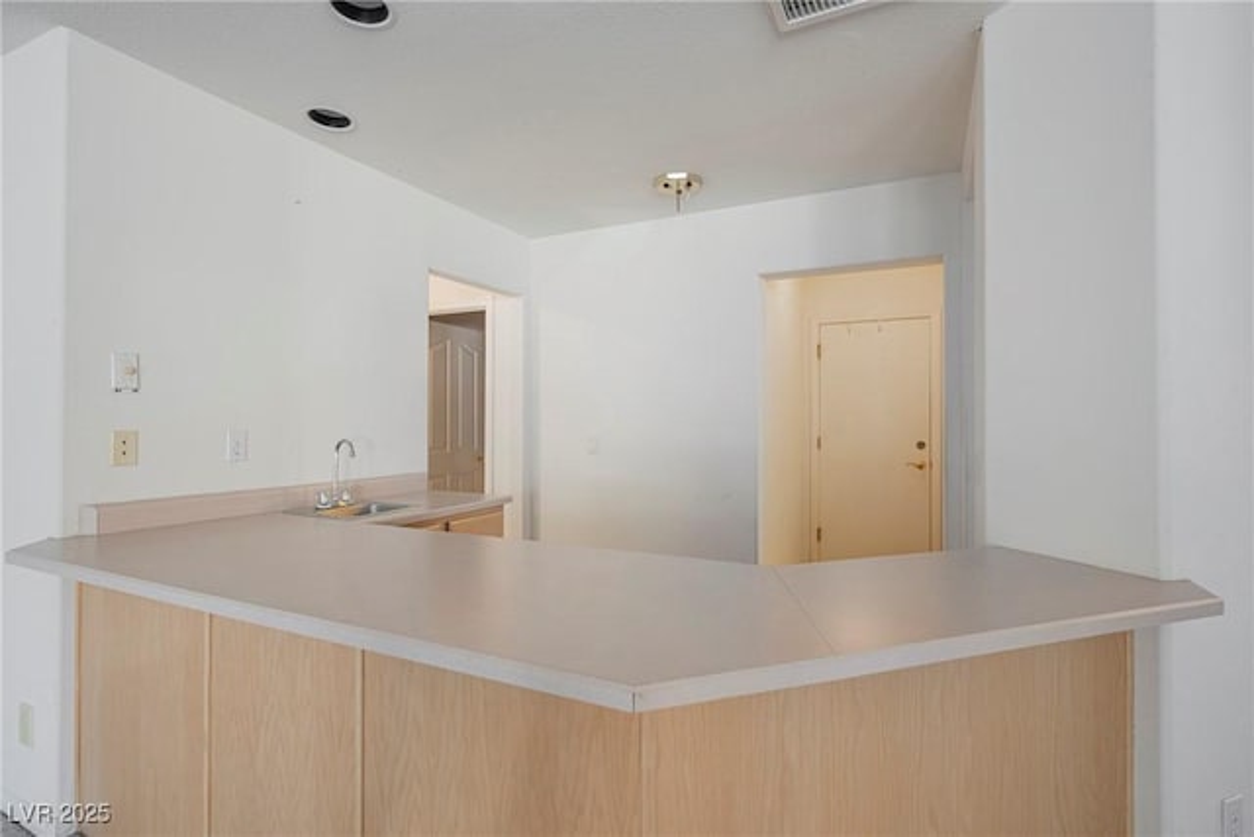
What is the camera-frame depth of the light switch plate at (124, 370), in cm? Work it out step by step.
Opposite edges: (126, 351), (126, 392)
True size across the line of sight ≈ 12.7 cm
Apparent size = 392 - 351 = 41 px
Focal length ≈ 620 px
Depth = focal length × true size / apparent size = 620 × 12.7 / 41 = 192.0 cm
